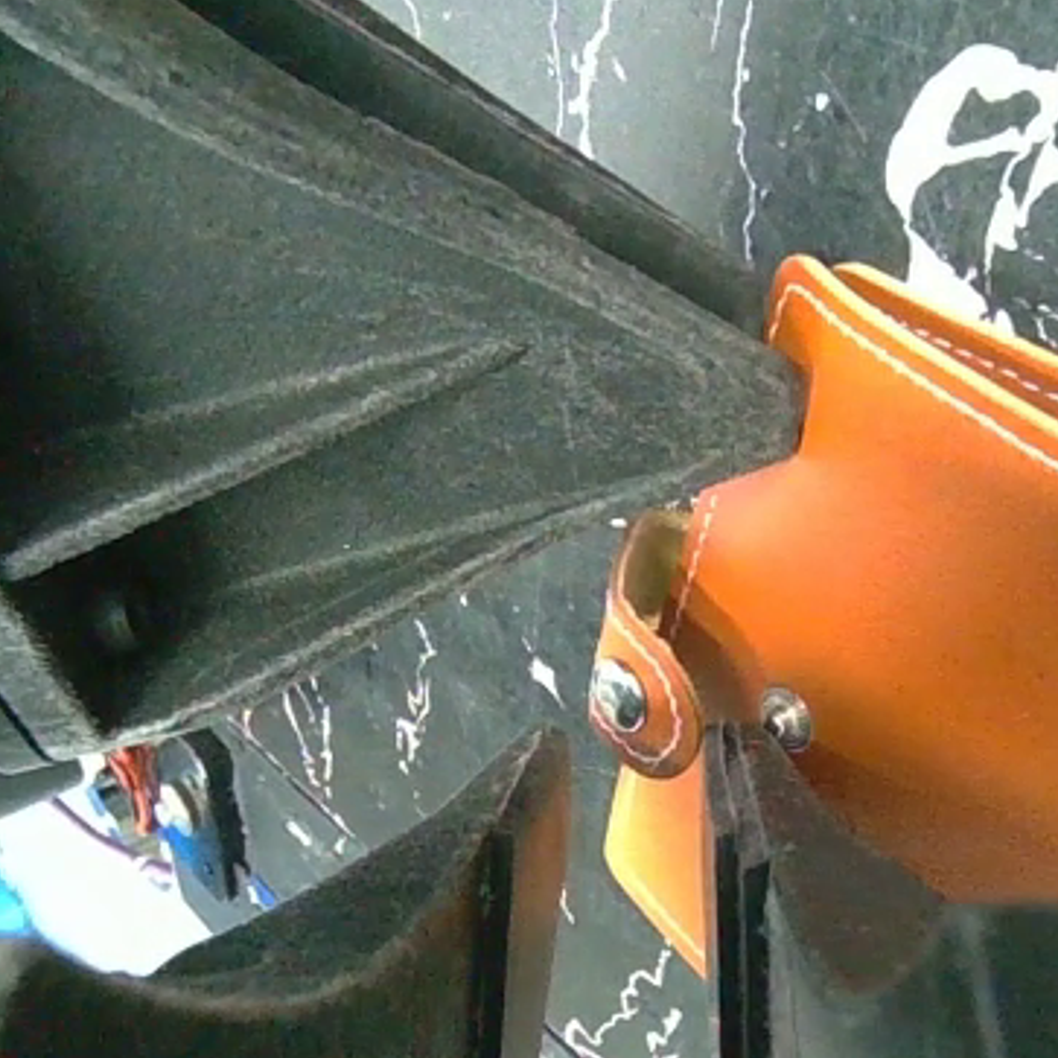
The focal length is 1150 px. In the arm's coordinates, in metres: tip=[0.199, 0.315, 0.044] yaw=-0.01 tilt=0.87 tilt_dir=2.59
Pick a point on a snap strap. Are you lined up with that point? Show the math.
Snap strap: at (689, 695)
Spot straight below the gripper: (641, 736)
Error right in the picture ≈ 0.006 m
Error up in the picture ≈ 0.007 m
Picture right, in the arm's axes = (cos(yaw), sin(yaw)) = (cos(-0.01), sin(-0.01)) = (1.000, -0.010)
Picture up, in the arm's axes = (-sin(yaw), cos(yaw)) = (0.010, 1.000)
Move = error right · picture right + error up · picture up = 0.006 · (1.000, -0.010) + 0.007 · (0.010, 1.000) = (0.006, 0.007) m
Target = tip + move = (0.199, 0.315) + (0.006, 0.007) = (0.205, 0.322) m
Distance to move = √(0.006² + 0.007²) = 0.009 m
Lined up (within 0.02 m)? 0.009 < 0.02, so yes
